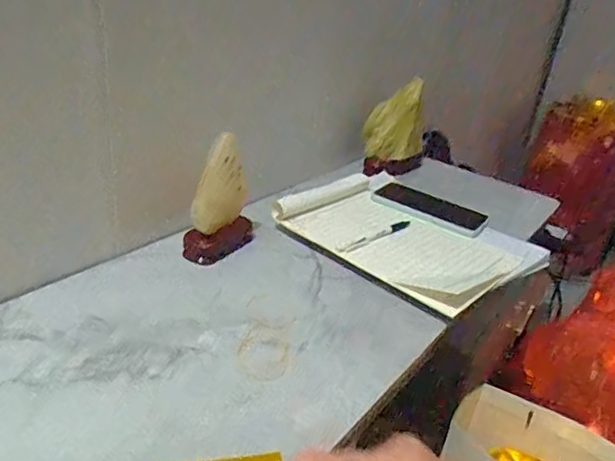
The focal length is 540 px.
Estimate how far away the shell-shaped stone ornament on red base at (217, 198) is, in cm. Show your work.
Endpoints: (232, 133), (200, 265)
Physical span ≈ 15.8 cm
Span in the image = sqrt((232 - 200)^2 + (265 - 133)^2) = 136 px
Depth = focal length * physical span / span in the image = 540 * 15.8 / 136 = 62.7 cm
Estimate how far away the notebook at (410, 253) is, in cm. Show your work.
Endpoints: (273, 210), (547, 265)
Physical span ≈ 36.6 cm
Span in the image = sqrt((547 - 273)^2 + (265 - 210)^2) = 279 px
Depth = focal length * physical span / span in the image = 540 * 36.6 / 279 = 70.8 cm
